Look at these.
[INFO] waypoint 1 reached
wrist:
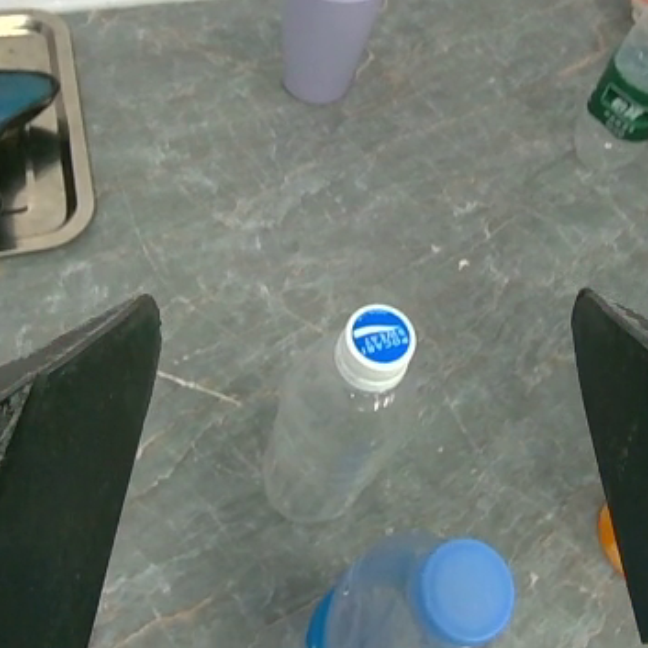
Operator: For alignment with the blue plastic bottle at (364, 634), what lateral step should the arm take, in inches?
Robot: Left 0.1 inches.
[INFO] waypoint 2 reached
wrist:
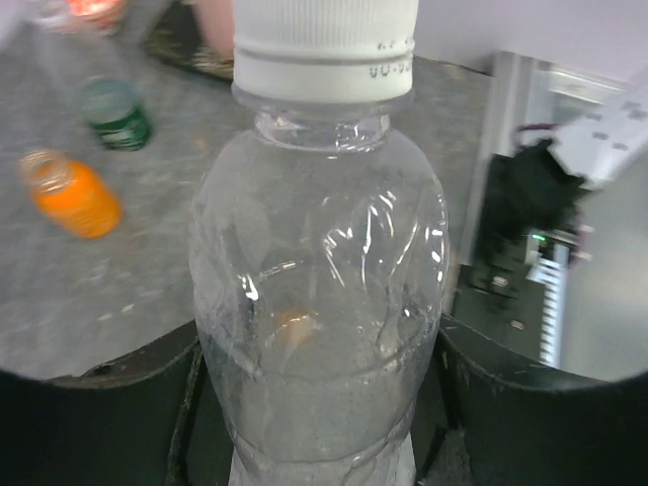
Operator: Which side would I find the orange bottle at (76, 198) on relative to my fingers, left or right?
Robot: Left.
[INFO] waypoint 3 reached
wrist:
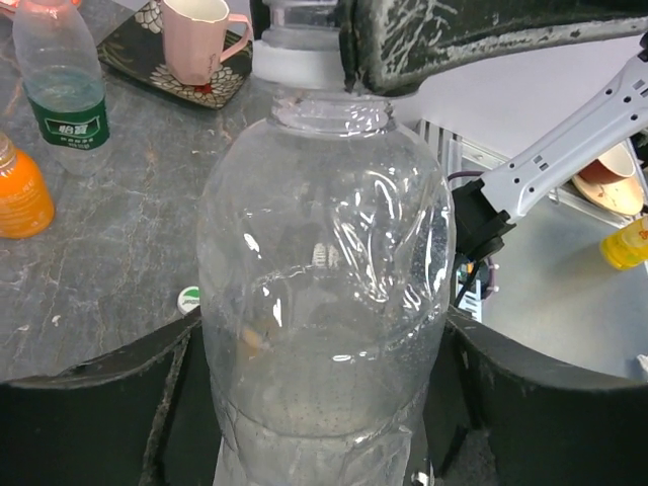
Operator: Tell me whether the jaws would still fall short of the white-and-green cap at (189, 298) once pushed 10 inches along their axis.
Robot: No.
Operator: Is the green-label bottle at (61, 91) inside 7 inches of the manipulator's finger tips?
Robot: No.
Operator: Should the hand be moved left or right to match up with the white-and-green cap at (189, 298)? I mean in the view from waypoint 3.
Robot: Left.
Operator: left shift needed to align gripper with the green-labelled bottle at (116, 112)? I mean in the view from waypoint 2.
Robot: Yes.
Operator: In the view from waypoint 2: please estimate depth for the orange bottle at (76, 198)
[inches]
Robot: 15.9 inches.
